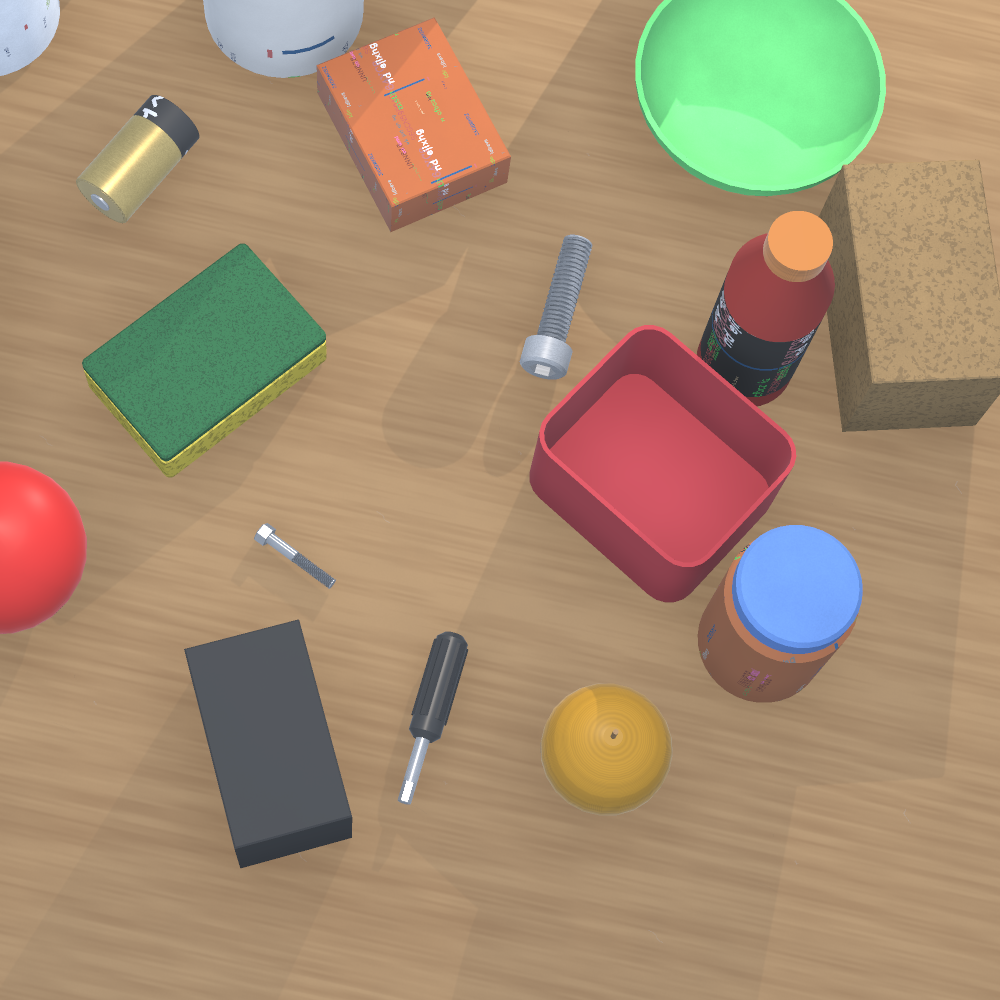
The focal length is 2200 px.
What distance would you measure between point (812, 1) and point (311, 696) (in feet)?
1.541

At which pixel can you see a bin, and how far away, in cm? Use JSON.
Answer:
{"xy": [659, 462], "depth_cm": 112.2}

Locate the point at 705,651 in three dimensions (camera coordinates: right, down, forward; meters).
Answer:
(0.100, 0.074, 1.075)

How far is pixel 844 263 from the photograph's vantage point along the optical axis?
1.114m

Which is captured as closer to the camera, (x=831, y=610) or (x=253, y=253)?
(x=831, y=610)

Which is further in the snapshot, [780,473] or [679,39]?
[679,39]

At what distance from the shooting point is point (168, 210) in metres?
1.151

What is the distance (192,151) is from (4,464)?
220mm

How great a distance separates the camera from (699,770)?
1077mm

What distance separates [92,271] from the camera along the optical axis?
1.138 meters

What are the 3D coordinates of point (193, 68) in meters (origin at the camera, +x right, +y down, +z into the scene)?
(-0.164, -0.231, 1.178)

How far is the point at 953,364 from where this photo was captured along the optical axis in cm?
107.6

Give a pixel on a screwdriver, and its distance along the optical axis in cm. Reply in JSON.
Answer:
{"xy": [433, 703], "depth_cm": 106.1}

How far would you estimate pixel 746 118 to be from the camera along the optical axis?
3.891ft

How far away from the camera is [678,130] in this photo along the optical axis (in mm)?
1176

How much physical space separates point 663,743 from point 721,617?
0.065 meters

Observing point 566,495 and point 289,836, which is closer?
point 289,836

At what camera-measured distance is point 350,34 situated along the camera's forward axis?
117.0 centimetres

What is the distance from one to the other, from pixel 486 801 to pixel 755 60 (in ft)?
1.419
